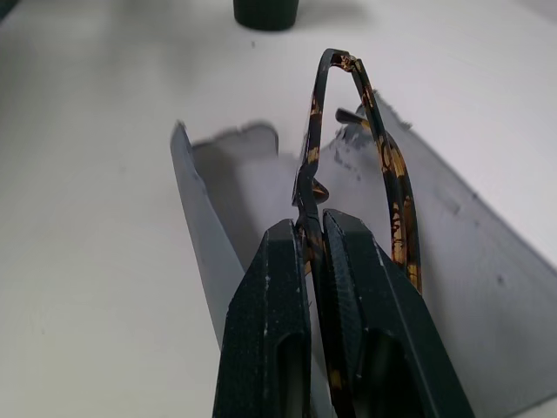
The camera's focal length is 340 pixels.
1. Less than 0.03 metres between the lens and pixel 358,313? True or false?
False
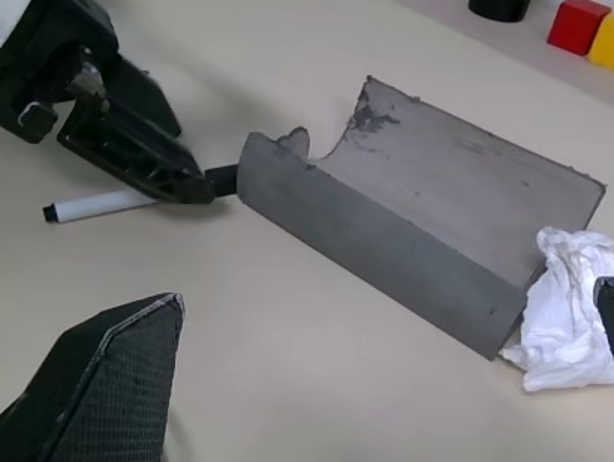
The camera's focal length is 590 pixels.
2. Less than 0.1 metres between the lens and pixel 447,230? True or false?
False
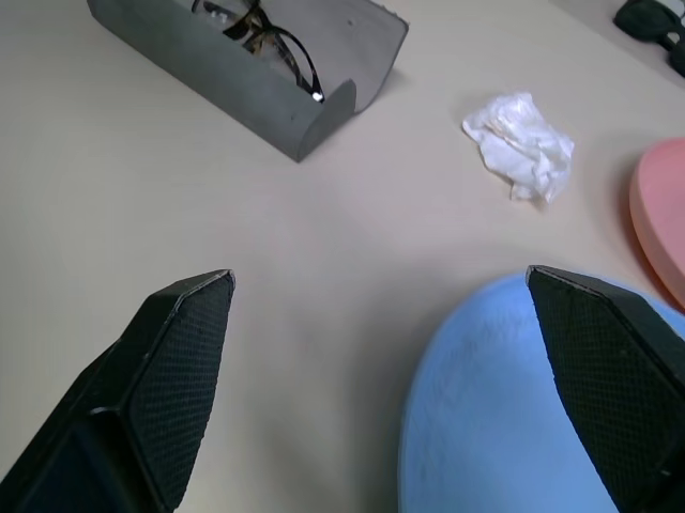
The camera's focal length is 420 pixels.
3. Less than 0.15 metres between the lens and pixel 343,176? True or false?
False
